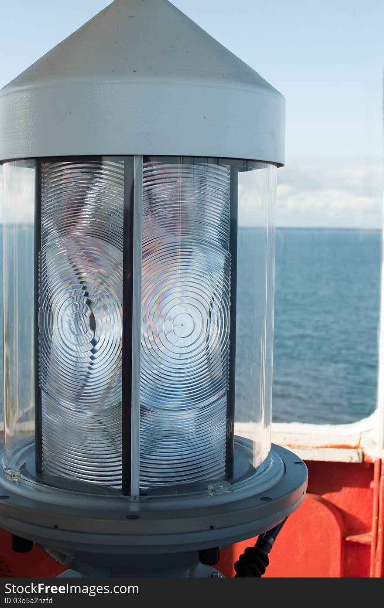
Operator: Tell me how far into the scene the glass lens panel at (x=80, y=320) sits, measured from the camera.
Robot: 131 cm
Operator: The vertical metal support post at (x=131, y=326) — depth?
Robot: 127 cm
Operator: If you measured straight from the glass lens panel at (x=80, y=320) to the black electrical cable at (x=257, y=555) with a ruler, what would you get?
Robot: 37 cm
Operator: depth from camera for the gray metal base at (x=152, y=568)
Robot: 130 cm
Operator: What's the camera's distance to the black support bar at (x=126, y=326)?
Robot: 127 cm
